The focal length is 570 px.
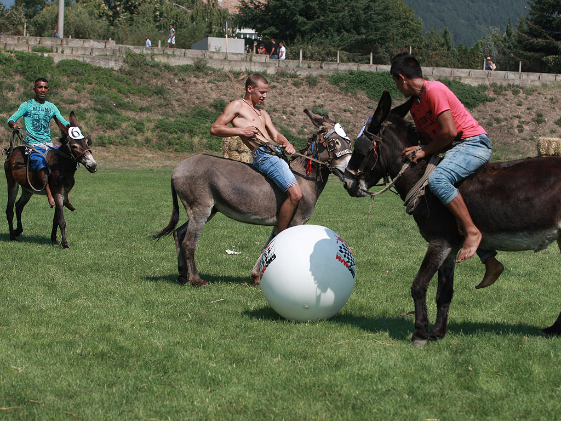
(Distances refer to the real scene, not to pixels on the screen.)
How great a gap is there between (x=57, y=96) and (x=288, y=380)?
39864 millimetres

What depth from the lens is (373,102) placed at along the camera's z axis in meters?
49.1

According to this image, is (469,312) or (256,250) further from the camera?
(256,250)

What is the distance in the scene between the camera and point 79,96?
135 feet

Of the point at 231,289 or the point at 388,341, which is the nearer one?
the point at 388,341

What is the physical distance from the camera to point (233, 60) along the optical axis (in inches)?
1956

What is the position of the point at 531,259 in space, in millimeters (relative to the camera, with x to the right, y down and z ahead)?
(4668, 901, 10664)

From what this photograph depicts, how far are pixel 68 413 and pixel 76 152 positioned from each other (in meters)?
8.26

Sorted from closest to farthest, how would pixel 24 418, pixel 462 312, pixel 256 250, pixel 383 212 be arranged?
pixel 24 418 < pixel 462 312 < pixel 256 250 < pixel 383 212

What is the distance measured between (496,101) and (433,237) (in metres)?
50.3

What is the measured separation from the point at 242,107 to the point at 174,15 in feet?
243

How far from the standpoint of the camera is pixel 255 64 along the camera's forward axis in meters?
50.3

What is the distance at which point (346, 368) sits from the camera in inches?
199

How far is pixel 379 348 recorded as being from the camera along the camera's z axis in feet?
18.2

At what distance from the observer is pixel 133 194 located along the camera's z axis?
806 inches

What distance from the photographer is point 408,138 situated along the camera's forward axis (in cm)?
591

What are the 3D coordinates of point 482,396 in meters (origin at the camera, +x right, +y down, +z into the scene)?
(1.56, 1.43, 4.43)

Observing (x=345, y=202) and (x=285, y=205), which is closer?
(x=285, y=205)

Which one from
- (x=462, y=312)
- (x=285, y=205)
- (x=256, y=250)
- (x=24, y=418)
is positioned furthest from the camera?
(x=256, y=250)

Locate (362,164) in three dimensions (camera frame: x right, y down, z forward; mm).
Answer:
(854, -482, 5980)

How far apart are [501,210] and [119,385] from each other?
12.2 feet

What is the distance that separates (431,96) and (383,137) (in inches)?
26.9

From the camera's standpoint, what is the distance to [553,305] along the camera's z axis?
7336 mm
